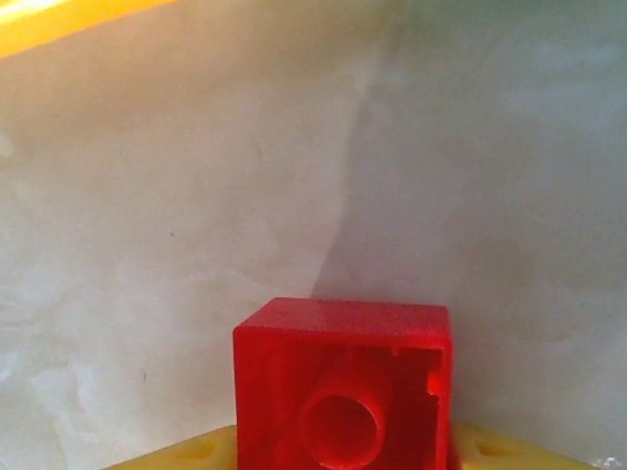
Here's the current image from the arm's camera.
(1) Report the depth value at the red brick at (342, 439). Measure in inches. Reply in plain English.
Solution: From the lens, the red brick at (342, 439) is about 2.9 inches away.
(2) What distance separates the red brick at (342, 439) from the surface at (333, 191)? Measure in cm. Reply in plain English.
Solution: The red brick at (342, 439) and the surface at (333, 191) are 4.3 centimetres apart.
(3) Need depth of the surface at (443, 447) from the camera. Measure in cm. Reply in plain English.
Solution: The surface at (443, 447) is at a depth of 7.1 centimetres.
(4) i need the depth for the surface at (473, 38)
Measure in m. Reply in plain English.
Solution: The depth of the surface at (473, 38) is 0.086 metres.
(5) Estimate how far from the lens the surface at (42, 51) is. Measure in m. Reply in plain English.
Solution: The depth of the surface at (42, 51) is 0.107 metres.
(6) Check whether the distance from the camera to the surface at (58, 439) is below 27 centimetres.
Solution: yes
